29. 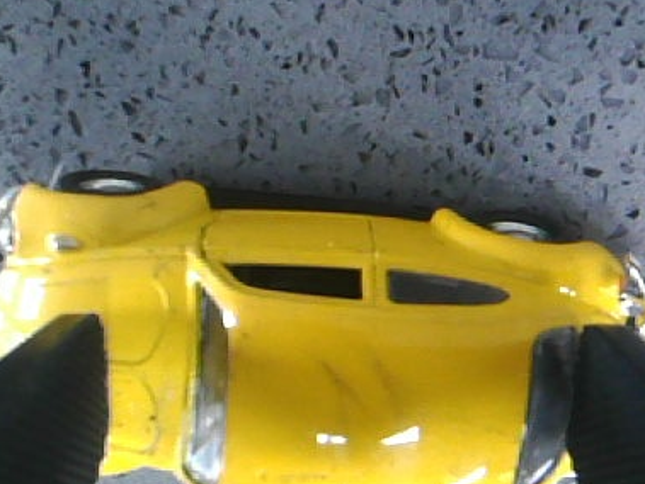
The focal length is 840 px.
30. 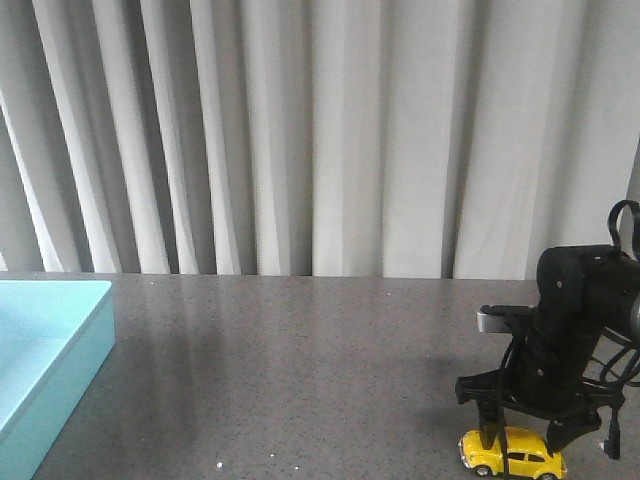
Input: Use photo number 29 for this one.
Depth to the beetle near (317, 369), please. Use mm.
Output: About 119 millimeters
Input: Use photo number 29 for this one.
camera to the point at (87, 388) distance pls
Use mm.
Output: About 110 millimeters
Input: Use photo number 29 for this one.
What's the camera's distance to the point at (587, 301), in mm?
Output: About 131 millimeters
